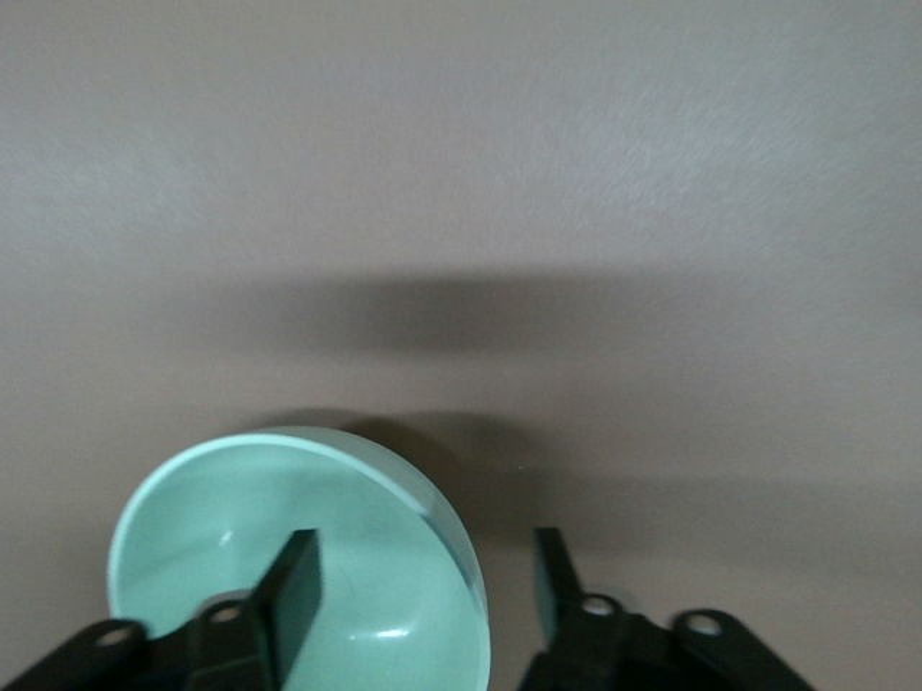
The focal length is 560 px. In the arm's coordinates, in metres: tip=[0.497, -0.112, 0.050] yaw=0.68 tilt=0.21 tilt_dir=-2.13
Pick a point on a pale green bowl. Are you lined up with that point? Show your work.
Pale green bowl: at (203, 526)
Spot straight below the gripper: (442, 520)
Gap right in the picture: about -0.103 m
Gap up in the picture: about -0.021 m
Picture right, in the arm's axes = (cos(yaw), sin(yaw)) = (cos(0.68), sin(0.68)) = (0.778, 0.629)
Picture up, in the arm's axes = (-sin(yaw), cos(yaw)) = (-0.629, 0.778)
Move = gap right * picture right + gap up * picture up = -0.103 * (0.778, 0.629) + (-0.021) * (-0.629, 0.778) = (-0.067, -0.081) m
Goal = tip + move = (0.497, -0.112) + (-0.067, -0.081) = (0.430, -0.193) m
Distance to move = sqrt((-0.067)^2 + (-0.081)^2) = 0.105 m
Lined up (within 0.02 m)? 0.105 >= 0.02, so no
